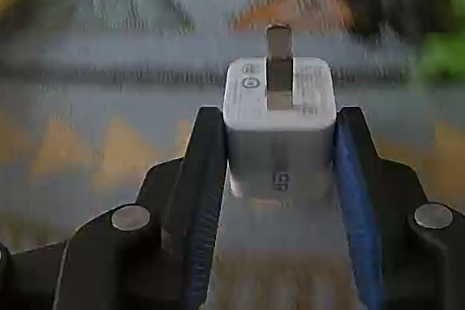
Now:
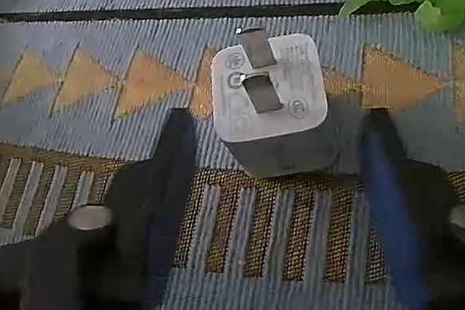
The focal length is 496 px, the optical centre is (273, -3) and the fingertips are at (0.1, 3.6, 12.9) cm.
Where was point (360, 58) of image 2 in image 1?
[429, 133]
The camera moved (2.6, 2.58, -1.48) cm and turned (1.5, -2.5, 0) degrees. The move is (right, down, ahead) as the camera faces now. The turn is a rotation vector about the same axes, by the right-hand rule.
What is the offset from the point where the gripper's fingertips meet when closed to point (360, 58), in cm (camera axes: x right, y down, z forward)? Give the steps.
In image 1: (429, 133)
Lens distortion: too large to triangulate
Depth ≈ 15.0 cm
Right of the camera = (x − centre x) × depth ÷ focal length = (360 − 273) × 15.0 ÷ 496 = 2.6 cm
Down from the camera = (y − centre y) × depth ÷ focal length = (58 − (-3)) × 15.0 ÷ 496 = 1.8 cm
Offset = (right, down, depth) − fingertips = (2.6, 1.8, 15.0) − (0.1, 3.6, 12.9) = (2.5, -1.8, 2.1) cm
If I closed now, would that point be between the fingertips? no
